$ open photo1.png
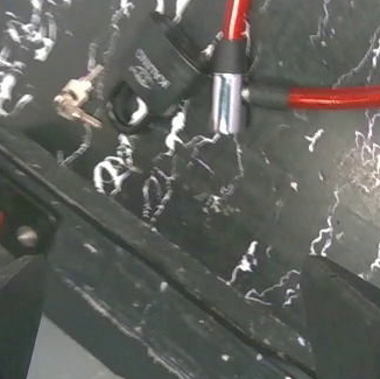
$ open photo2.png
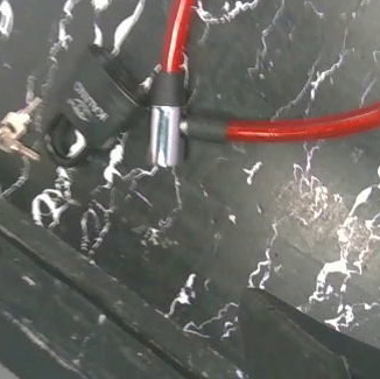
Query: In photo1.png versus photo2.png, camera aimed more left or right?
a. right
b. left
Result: b.
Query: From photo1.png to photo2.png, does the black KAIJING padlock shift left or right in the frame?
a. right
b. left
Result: b.
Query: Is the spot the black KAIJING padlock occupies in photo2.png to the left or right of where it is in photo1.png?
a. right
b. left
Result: b.
